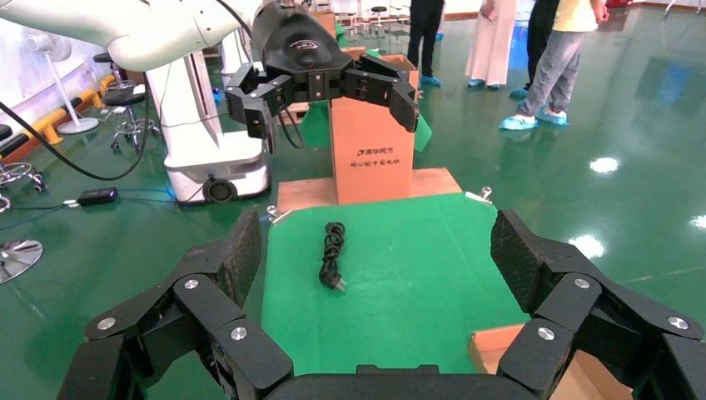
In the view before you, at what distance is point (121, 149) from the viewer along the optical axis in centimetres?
204.4

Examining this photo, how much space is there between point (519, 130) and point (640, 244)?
1036 millimetres

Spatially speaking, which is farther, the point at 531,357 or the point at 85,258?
the point at 85,258

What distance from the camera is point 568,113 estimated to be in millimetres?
2325

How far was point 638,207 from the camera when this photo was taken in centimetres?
147.1

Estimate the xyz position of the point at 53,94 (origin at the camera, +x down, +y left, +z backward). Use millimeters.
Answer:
(-693, 1913, -2279)

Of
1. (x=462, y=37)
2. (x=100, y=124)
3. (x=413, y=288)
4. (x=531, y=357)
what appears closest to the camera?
(x=531, y=357)

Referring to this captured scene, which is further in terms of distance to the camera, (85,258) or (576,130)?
(576,130)

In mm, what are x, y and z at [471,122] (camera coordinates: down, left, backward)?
(-504, -724, -2259)

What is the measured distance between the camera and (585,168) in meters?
1.749

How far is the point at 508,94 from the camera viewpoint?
2.664 metres

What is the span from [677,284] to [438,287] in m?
0.935

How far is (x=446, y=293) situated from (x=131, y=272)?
1077 millimetres

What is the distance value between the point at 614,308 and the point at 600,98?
3037mm

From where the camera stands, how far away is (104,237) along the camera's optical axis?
1.401 m

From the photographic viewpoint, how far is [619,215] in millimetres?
1433

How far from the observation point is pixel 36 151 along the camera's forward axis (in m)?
2.049
